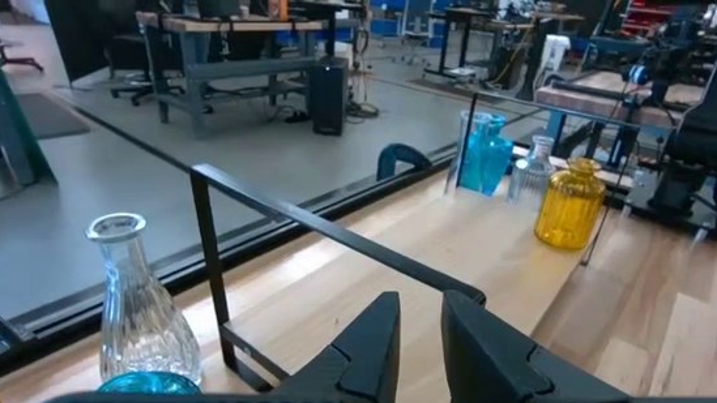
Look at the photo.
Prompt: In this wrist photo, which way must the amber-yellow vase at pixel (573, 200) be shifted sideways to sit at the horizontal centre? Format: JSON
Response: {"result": "left"}

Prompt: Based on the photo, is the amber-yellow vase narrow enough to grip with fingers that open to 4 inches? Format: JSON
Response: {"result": true}

